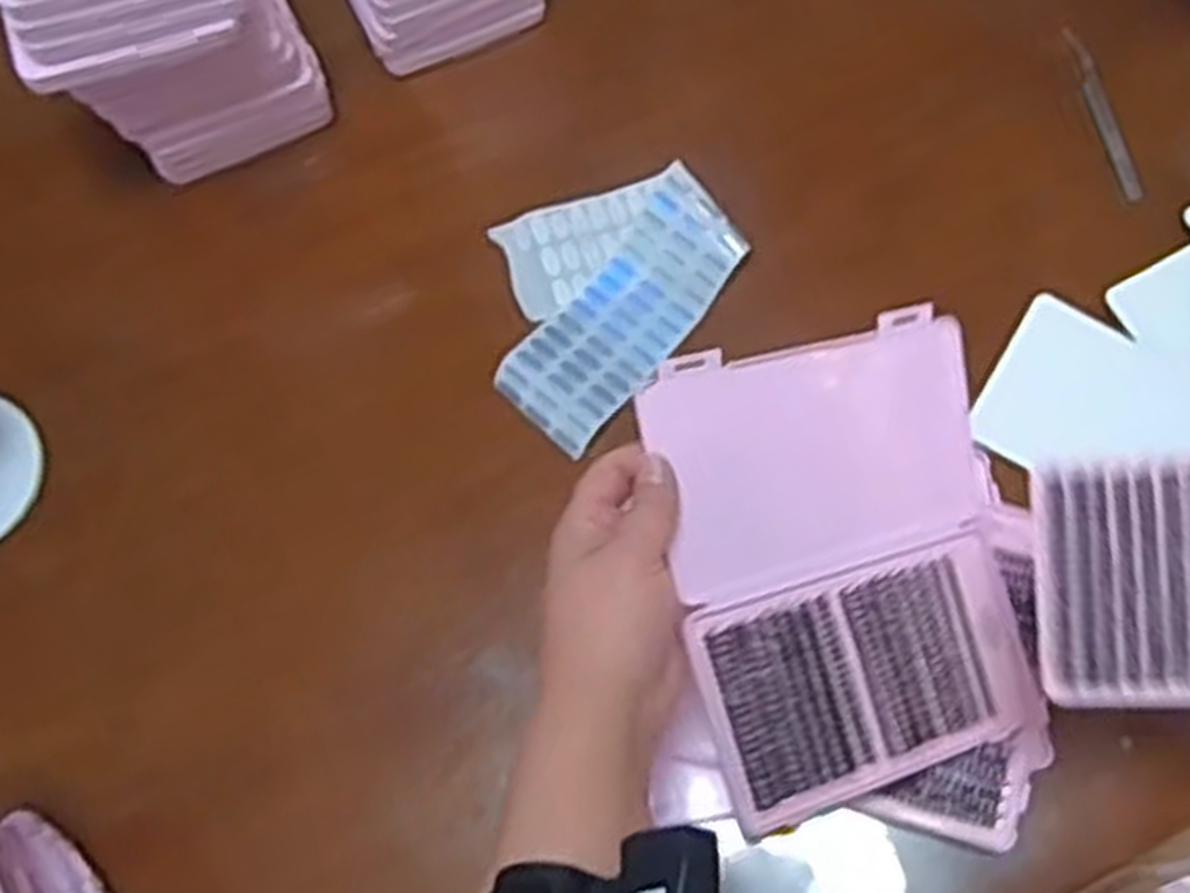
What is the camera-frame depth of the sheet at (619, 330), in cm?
75.4
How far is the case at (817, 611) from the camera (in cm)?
65.2
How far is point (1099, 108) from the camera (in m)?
0.81
